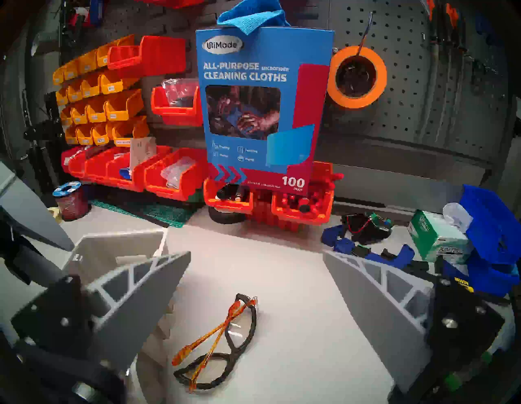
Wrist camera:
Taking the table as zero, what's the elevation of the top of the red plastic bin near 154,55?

It reaches 41.0 centimeters.

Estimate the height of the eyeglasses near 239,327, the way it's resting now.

Its top is 5.4 centimeters up.

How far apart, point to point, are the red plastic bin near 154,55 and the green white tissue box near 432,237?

Best guess: 68.3 centimeters.

